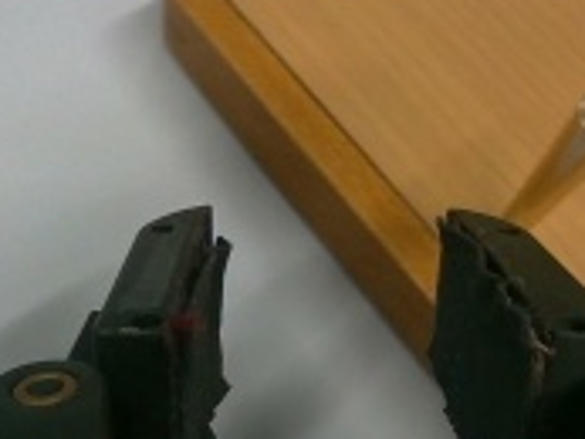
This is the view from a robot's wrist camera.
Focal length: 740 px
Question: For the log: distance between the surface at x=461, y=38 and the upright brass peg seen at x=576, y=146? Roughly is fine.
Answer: The surface at x=461, y=38 and the upright brass peg seen at x=576, y=146 sit about 0.06 metres from each other.

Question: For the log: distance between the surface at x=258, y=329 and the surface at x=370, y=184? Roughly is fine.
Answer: The surface at x=258, y=329 and the surface at x=370, y=184 sit about 0.04 metres from each other.

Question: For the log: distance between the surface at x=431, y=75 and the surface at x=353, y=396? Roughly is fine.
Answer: The surface at x=431, y=75 and the surface at x=353, y=396 sit about 0.07 metres from each other.

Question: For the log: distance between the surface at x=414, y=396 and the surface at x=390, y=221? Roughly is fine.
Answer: The surface at x=414, y=396 and the surface at x=390, y=221 sit about 0.03 metres from each other.

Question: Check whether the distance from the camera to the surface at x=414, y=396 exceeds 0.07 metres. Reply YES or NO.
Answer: YES

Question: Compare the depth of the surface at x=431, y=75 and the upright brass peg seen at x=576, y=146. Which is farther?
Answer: Of the surface at x=431, y=75 and the upright brass peg seen at x=576, y=146, the one farther from the camera is the surface at x=431, y=75.

